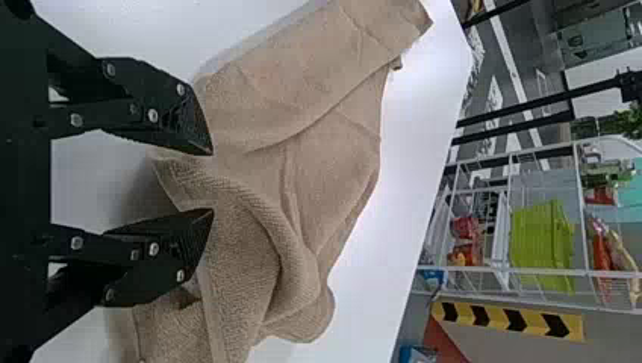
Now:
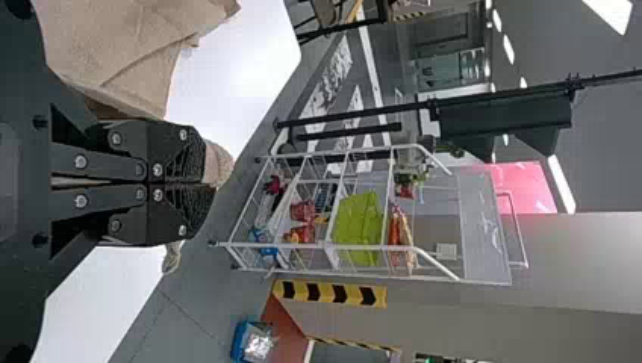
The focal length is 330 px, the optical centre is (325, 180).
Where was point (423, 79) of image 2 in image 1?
[569, 51]
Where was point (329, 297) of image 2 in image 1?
[502, 323]
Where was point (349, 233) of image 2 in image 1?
[533, 254]
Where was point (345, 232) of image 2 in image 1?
[528, 252]
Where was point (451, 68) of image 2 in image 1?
[611, 30]
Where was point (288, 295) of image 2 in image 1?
[449, 318]
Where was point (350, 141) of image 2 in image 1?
[493, 142]
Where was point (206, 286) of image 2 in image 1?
hidden
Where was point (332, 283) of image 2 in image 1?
[503, 307]
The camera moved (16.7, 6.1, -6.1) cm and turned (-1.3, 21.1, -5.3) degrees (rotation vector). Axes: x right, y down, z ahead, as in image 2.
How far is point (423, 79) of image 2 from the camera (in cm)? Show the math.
Same point in image 1: (569, 51)
Lens distortion: small
With the camera's turn undone = (569, 51) rotated by (1.3, -21.1, 5.3) degrees = (426, 80)
Parallax in x = 426 - 423 = 3 px, too small to triangulate
Depth by eye ≈ 1150.3 cm
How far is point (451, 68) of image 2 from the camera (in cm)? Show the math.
Same point in image 1: (611, 30)
Lens distortion: small
With the camera's turn undone = (611, 30) rotated by (1.3, -21.1, 5.3) degrees = (455, 69)
Parallax in x = 455 - 451 = 4 px, too small to triangulate
Depth by eye ≈ 1110.1 cm
